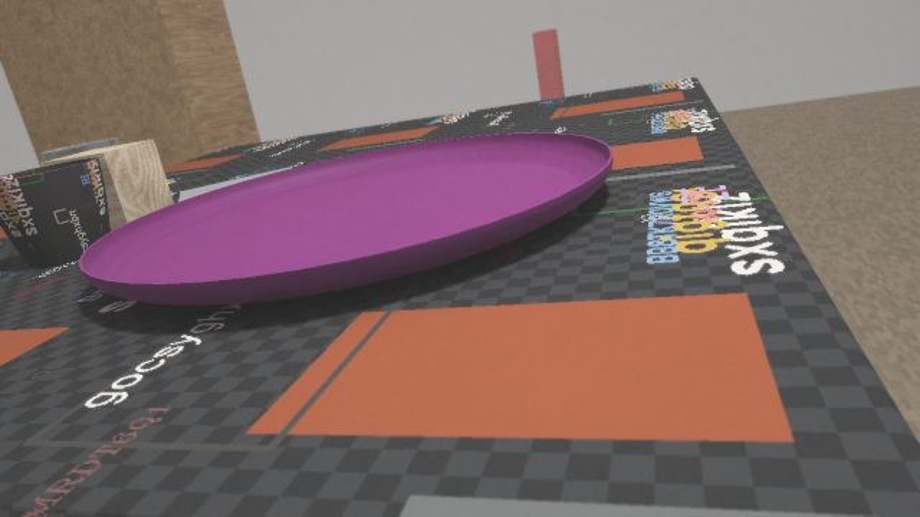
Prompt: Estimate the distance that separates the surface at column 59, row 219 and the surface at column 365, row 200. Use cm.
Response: 18.2 cm

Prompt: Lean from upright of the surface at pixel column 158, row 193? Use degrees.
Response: 0°

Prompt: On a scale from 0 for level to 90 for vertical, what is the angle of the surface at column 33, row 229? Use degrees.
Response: 79°

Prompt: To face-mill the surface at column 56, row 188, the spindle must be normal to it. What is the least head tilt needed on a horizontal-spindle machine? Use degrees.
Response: 7°

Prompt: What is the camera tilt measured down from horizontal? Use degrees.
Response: 18°

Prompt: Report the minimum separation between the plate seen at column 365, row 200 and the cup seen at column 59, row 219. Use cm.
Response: 3.7 cm

